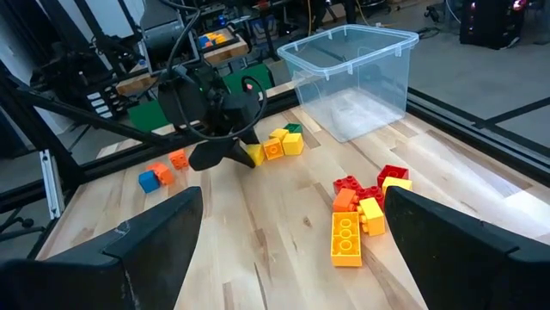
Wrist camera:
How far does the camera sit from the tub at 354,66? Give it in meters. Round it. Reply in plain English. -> The distance from the camera to the tub at 354,66 comes out to 0.43 metres.
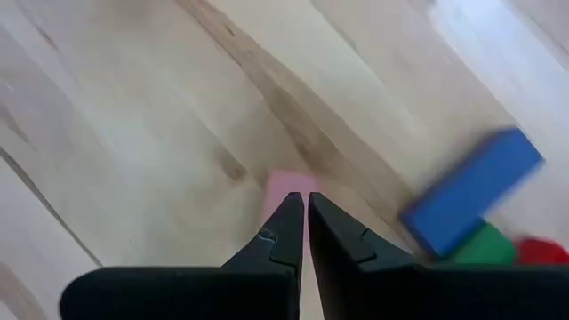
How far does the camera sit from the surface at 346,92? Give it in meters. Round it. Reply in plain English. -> The distance from the camera to the surface at 346,92 comes out to 0.16 metres.
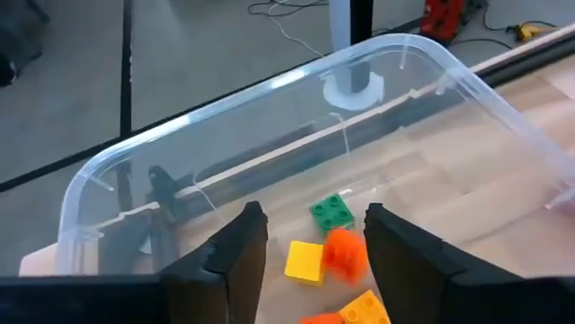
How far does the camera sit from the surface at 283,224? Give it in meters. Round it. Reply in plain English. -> The distance from the camera to the surface at 283,224 comes out to 0.30 metres.
